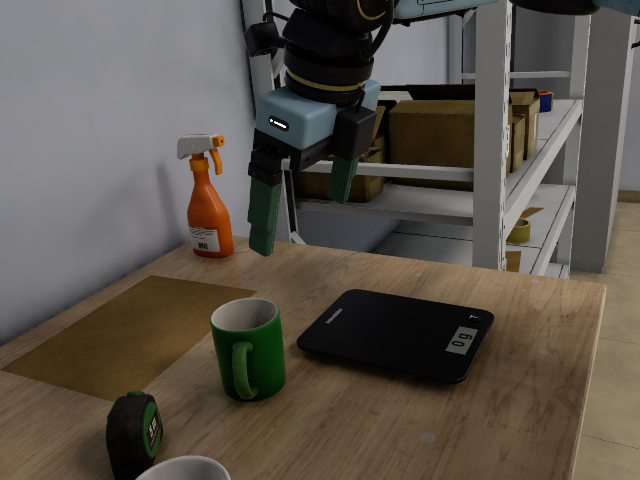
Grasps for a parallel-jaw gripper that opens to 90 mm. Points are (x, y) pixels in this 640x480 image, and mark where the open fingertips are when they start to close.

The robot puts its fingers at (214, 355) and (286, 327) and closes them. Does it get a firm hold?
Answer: Yes

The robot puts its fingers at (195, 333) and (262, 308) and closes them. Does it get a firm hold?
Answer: No

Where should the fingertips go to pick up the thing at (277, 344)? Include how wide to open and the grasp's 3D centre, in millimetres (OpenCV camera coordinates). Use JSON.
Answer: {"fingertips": [[214, 355], [287, 329]], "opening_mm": 90, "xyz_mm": [-77, 116, 653]}

